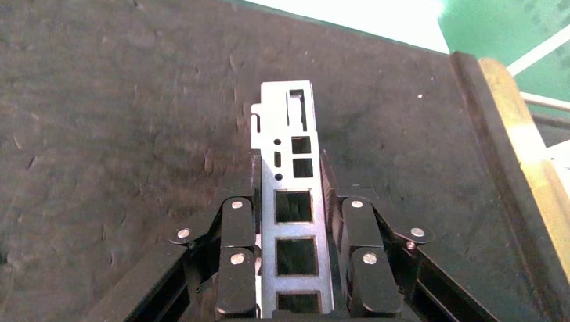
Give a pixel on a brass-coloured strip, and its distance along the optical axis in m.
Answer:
(536, 180), 0.268 m

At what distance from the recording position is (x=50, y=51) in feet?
0.52

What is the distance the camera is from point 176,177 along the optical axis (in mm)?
158

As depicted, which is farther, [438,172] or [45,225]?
[438,172]

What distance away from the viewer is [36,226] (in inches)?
5.03

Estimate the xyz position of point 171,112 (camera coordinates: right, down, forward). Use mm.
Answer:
(-58, -24, 170)

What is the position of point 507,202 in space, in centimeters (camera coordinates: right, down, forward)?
(15.7, 3.0, 24.7)

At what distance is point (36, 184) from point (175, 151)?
5.9cm

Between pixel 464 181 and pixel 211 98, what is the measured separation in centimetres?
17.9

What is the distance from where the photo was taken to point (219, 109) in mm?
182

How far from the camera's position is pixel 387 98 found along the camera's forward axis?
23.9cm

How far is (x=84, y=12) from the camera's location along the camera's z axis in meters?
0.17

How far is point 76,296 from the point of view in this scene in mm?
124

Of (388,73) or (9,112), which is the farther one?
(388,73)

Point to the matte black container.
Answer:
[79, 124]

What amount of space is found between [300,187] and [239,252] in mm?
59

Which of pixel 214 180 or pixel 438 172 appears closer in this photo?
pixel 214 180

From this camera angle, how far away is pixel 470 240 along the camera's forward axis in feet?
0.73

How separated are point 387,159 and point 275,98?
89mm
